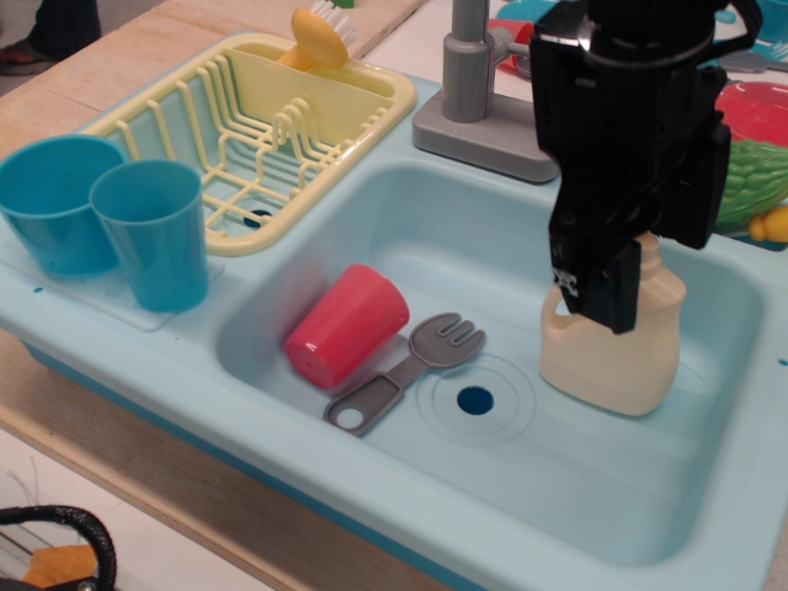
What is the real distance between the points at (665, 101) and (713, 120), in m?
0.062
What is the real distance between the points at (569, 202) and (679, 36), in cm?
6.0
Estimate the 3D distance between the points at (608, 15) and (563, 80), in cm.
2.8
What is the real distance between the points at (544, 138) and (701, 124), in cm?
5.4
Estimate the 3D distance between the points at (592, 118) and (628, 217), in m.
0.039
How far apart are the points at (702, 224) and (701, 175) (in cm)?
2.5
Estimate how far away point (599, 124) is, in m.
0.247
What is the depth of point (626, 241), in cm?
25.5
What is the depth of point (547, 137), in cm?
26.8
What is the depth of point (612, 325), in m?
0.277
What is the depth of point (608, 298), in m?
0.261
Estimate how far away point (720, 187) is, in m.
0.290
